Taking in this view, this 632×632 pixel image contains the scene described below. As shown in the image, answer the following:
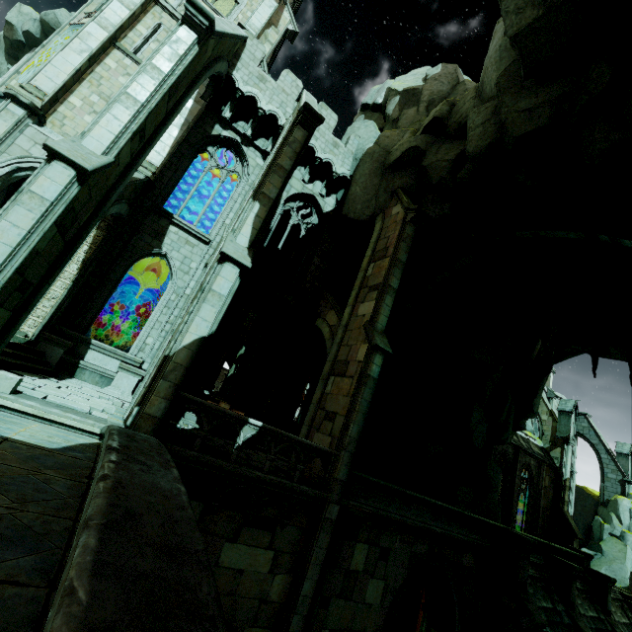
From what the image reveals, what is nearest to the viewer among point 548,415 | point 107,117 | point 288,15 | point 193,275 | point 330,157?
point 107,117

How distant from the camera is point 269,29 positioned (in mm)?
18781

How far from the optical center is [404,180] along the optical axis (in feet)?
50.4

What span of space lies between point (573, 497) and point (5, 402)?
149 feet

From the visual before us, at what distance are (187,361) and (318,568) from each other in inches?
275

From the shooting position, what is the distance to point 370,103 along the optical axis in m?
22.5

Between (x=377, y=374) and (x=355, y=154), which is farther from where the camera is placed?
(x=355, y=154)

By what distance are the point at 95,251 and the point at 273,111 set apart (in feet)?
35.2

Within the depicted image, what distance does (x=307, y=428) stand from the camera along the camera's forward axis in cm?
1184

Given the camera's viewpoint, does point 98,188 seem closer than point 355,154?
Yes

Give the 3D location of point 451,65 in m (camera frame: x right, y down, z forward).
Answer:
(8.14, -15.00, 18.94)

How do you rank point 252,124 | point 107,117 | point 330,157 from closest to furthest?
point 107,117 → point 252,124 → point 330,157

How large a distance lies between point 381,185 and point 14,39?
22.8m

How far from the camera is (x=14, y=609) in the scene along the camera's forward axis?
159cm

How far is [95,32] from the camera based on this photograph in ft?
42.3

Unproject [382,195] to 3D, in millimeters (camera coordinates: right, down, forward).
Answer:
(3312, -6011, 15703)

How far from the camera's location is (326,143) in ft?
56.9

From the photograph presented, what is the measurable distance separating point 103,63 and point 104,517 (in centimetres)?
1820

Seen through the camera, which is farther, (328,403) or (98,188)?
(328,403)

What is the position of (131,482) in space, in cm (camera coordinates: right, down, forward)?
(-159, 144, 273)

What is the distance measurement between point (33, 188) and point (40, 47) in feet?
38.2

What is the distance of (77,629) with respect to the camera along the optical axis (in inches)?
50.0

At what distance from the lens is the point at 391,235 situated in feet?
45.5
